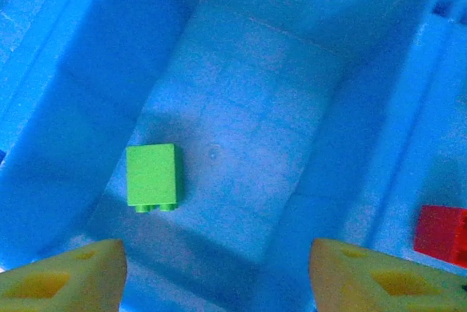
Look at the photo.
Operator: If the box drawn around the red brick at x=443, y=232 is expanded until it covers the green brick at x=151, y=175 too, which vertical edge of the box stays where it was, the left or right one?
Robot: Right
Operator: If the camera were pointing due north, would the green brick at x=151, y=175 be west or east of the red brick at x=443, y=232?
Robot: West
